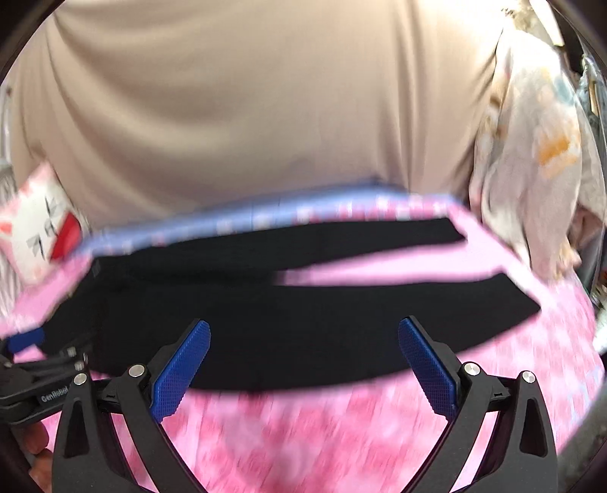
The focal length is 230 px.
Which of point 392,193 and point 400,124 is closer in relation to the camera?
point 400,124

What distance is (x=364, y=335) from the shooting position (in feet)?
0.763

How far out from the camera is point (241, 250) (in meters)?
0.392

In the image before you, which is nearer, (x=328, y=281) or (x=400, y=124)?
(x=328, y=281)

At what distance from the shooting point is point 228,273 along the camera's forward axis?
1.114 ft

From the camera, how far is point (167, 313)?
275 millimetres

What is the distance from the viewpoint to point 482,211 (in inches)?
16.88

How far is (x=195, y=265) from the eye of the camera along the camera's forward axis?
349 millimetres

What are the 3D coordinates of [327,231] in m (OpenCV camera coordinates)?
(0.042, -0.043, 0.428)

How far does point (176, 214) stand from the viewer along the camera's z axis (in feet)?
1.886

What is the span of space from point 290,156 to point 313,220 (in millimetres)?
146

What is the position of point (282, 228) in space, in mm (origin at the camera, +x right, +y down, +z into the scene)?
(-43, -55, 466)

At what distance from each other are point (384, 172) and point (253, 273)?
41.5 centimetres

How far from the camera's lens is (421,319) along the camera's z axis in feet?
0.782

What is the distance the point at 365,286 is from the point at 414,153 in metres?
0.380

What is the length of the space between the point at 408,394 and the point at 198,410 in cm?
19.5

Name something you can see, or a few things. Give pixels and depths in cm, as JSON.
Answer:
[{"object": "pants", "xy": [304, 322], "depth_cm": 25.5}]

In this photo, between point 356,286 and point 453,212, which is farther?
point 453,212
